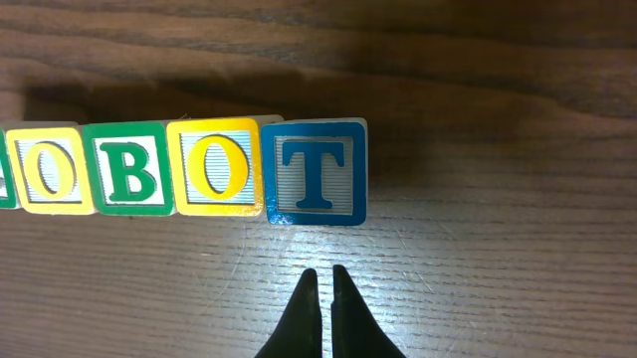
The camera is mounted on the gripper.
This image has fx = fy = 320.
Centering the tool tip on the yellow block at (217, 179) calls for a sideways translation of 0.030 m left.
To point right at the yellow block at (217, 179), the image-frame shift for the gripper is up.
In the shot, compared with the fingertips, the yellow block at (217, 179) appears higher.
